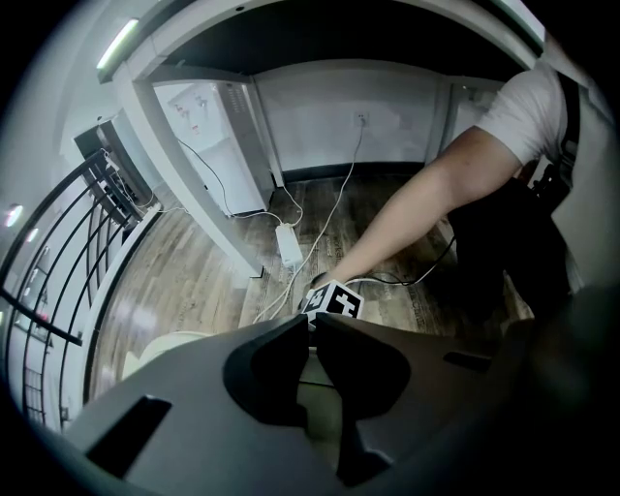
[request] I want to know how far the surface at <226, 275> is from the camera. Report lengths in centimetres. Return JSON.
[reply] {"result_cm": 60}
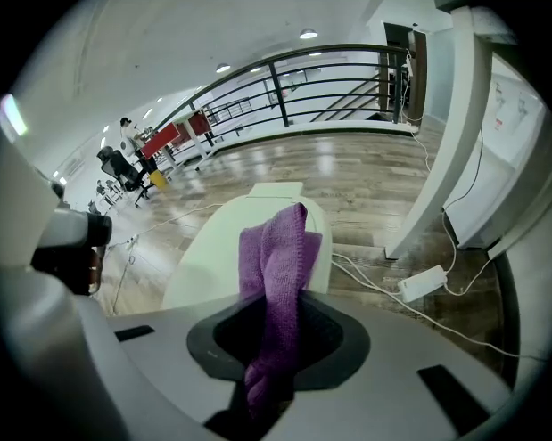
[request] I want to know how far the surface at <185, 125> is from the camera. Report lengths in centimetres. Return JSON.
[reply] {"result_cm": 143}
